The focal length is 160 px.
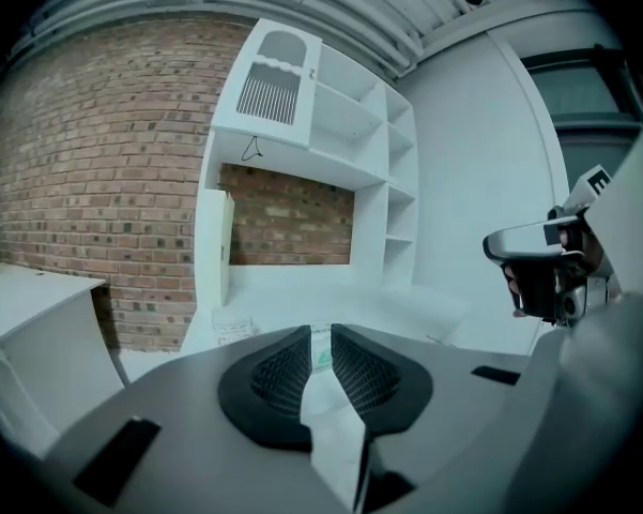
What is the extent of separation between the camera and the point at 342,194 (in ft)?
2.97

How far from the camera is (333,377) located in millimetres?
217

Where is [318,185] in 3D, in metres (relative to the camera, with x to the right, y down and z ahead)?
(-0.016, -0.382, 0.819)

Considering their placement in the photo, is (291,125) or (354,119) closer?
(291,125)

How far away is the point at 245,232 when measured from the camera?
676 millimetres

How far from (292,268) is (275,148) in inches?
19.47

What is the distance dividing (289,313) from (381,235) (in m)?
0.52

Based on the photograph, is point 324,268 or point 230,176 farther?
point 324,268

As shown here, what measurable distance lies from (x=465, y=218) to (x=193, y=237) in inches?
57.51

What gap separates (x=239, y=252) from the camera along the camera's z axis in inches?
26.48

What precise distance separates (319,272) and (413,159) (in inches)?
33.23

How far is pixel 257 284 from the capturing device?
651 mm

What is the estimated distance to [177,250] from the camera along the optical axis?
1.766 feet

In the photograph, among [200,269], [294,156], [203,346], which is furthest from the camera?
[294,156]

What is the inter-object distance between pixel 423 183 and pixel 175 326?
5.360 ft

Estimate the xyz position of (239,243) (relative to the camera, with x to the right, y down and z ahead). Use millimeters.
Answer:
(-366, -58, 668)

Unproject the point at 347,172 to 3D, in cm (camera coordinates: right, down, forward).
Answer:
(10.9, -35.2, 62.5)

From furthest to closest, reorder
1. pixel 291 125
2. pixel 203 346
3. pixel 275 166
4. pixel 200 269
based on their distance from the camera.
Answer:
pixel 275 166, pixel 291 125, pixel 200 269, pixel 203 346

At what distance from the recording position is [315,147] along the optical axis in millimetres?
702

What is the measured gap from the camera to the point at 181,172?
0.49 meters

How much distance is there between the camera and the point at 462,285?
2.718 ft

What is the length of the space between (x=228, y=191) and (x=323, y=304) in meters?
0.61

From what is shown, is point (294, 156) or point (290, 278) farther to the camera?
point (290, 278)
